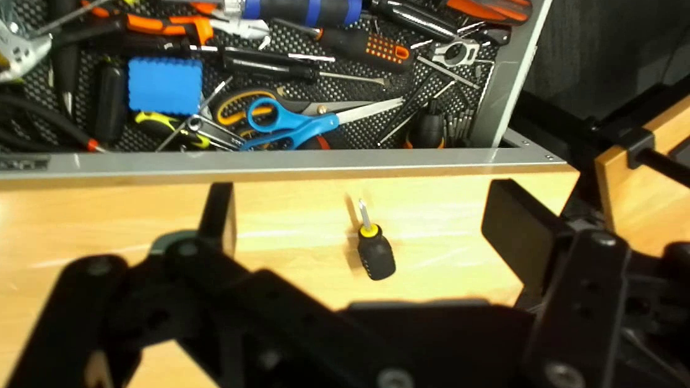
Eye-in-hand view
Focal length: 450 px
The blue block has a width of 7.0 centimeters.
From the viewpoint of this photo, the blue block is 44.1 centimeters away.
